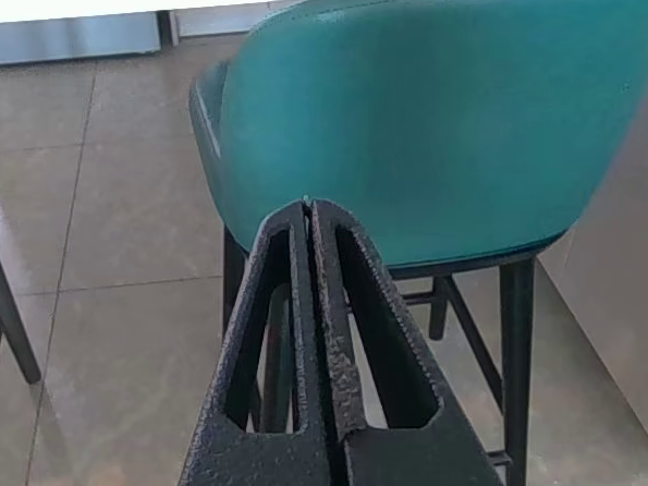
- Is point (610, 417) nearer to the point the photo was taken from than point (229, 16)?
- Yes
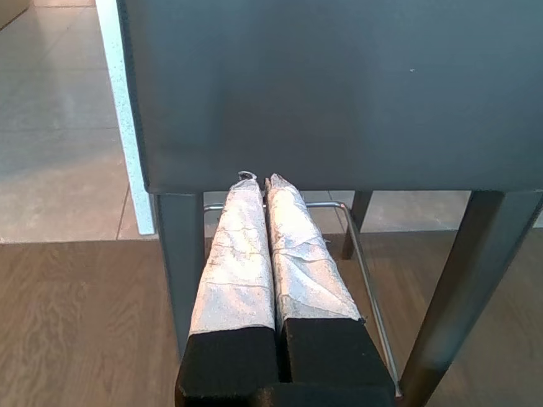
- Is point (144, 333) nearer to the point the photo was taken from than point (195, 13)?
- No
